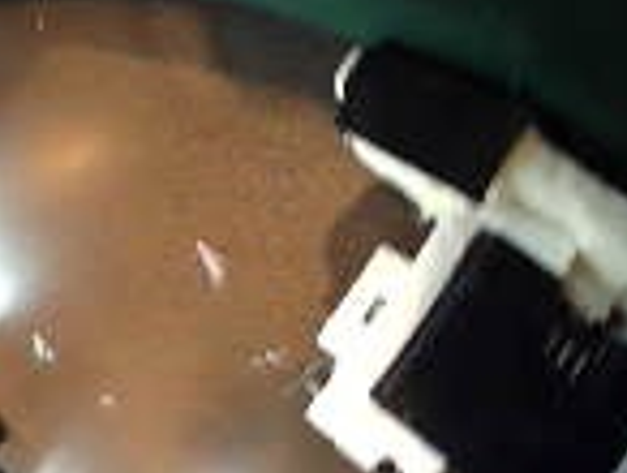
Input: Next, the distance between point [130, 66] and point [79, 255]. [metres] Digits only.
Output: 0.06
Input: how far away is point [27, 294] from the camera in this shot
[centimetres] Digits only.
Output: 10
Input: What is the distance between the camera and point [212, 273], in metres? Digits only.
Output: 0.07
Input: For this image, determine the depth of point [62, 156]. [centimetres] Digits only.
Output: 7
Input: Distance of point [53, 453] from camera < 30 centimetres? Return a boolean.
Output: true
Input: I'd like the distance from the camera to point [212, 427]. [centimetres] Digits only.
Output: 9
